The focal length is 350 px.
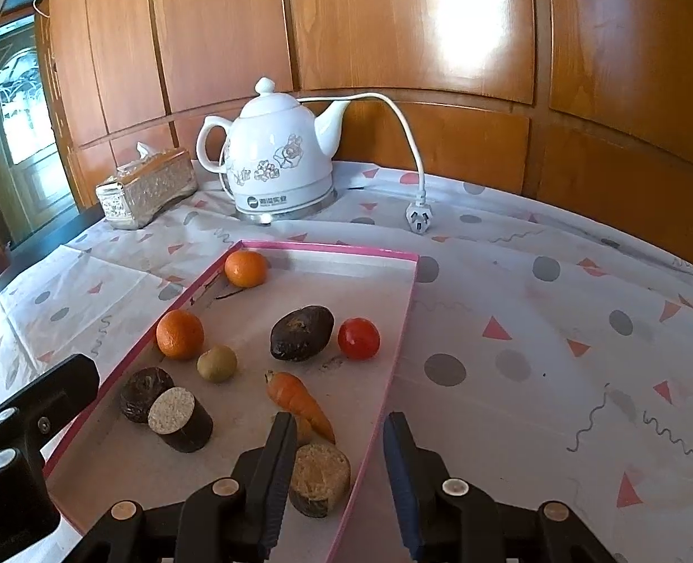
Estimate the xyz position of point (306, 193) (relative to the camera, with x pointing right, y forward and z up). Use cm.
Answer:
(-5.4, 45.6, 12.0)

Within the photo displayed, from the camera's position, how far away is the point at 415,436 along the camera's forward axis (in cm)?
18.9

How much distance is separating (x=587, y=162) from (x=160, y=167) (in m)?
0.687

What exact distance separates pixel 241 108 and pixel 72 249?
0.427 m

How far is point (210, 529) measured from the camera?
2.13 inches

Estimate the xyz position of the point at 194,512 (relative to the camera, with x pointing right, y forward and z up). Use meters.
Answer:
(-0.034, 0.058, -0.050)

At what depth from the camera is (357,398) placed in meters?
0.213

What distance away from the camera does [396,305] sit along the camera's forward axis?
11.34 inches

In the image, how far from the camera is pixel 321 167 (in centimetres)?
45.4

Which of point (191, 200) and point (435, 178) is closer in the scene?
point (435, 178)

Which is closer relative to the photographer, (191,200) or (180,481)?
(180,481)

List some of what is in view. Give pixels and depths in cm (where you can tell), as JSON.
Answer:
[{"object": "pink-rimmed tray", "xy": [397, 331]}, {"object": "desk", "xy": [571, 303], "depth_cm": 29.1}, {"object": "cork-topped round block", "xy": [319, 477], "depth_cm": 14.6}]

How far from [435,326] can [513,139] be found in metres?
0.326

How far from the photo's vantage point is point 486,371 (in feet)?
0.754

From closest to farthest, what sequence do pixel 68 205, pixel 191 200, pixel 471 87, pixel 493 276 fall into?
pixel 493 276, pixel 471 87, pixel 191 200, pixel 68 205

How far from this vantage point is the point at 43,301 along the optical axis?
0.368 metres

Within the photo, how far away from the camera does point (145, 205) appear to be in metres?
0.531

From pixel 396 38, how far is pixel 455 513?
54.1 cm
